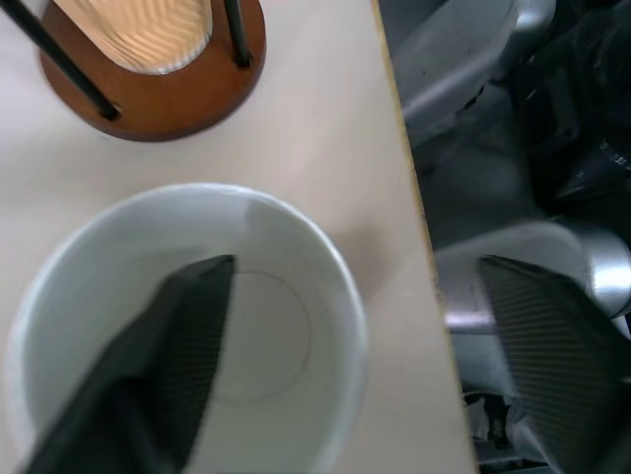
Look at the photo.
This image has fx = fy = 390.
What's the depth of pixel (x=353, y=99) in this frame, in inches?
It's 7.6 inches away.
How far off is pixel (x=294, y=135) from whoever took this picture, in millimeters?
188 millimeters, roughly.
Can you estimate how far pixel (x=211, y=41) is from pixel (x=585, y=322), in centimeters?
Approximately 19.0 centimeters.
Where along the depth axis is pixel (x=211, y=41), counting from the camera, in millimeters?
It's 187 millimeters away.
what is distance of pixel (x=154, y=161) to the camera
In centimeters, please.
Pixel (x=154, y=161) sits about 18.3 centimeters away.
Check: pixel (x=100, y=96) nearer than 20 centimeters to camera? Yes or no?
Yes.
